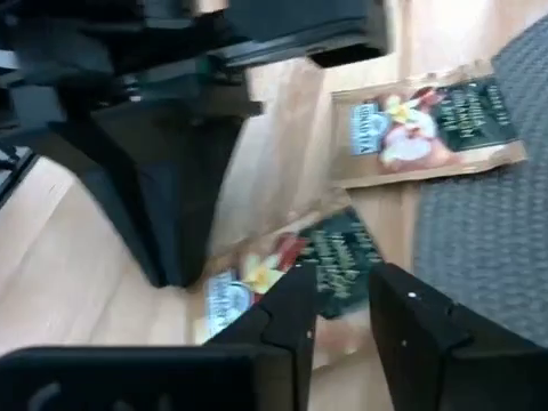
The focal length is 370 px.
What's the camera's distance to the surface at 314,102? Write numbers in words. Twenty centimetres
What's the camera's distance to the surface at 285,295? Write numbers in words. Eight centimetres
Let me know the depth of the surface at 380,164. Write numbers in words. Sixteen centimetres
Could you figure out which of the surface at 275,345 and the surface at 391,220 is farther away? The surface at 391,220
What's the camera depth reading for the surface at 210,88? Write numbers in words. Thirteen centimetres
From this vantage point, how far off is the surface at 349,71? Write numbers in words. Twenty centimetres
